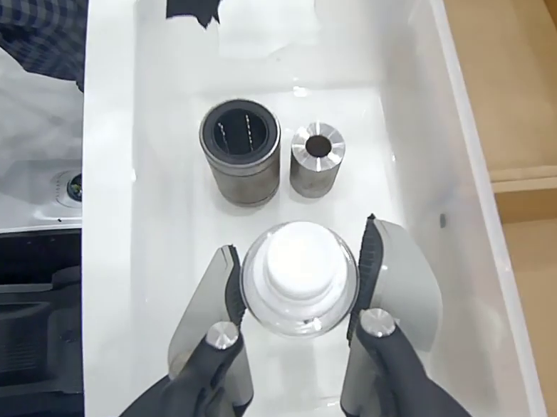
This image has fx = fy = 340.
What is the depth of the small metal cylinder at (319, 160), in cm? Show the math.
Real span: about 3.5 cm
Endpoints: (291, 158), (342, 162)
Apparent span = sqrt((342 - 291)^2 + (162 - 158)^2) = 51 px
Depth = focal length * real span / apparent span = 340 * 3.5 / 51 = 23.3 cm
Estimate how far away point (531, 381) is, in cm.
16.5
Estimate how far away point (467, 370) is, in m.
0.212
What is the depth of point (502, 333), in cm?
17.8
